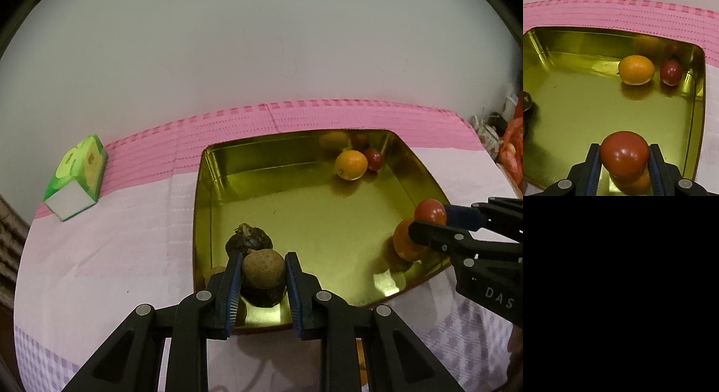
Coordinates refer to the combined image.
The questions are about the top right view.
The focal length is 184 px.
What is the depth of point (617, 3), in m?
0.32
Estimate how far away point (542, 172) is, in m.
0.17
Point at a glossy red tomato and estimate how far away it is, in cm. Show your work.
Location: (625, 154)
Edges: (612, 175), (634, 132)
Apparent span = √((634 - 612)² + (175 - 132)²) = 48 px
Real span ≈ 2.9 cm
Depth = focal length · real span / apparent span = 184 · 2.9 / 48 = 11.1 cm
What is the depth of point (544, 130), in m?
0.19
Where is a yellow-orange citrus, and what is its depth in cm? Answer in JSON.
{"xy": [636, 70], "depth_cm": 19.3}
